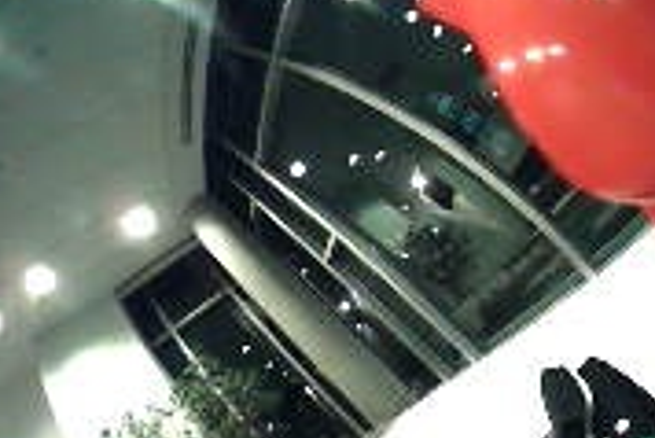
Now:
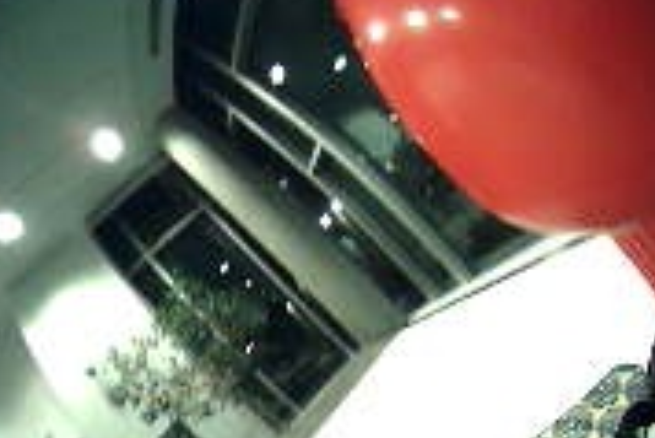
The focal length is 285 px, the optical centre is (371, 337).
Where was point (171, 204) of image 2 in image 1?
[197, 285]
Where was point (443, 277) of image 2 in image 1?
[454, 358]
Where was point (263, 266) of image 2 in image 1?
[282, 350]
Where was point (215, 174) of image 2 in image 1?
[240, 260]
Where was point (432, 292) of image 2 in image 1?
[444, 373]
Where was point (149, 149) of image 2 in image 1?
[179, 230]
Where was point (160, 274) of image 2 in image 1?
[182, 349]
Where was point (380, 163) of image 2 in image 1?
[392, 252]
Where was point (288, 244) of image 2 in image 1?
[307, 330]
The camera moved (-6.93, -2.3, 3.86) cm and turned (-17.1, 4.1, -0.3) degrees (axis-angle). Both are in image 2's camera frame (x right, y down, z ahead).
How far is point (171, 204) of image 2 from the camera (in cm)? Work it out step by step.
Same point in image 1: (197, 285)
Lens distortion: too large to triangulate
Estimated depth: about 303.2 cm
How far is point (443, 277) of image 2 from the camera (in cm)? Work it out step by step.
Same point in image 1: (454, 358)
Lens distortion: small
Without the rotation = (454, 358) rotated by (17.1, -4.1, 0.3) degrees = (434, 273)
Shift in x = 434 - 443 = -9 px, too small to triangulate
Estimated depth: about 256.6 cm
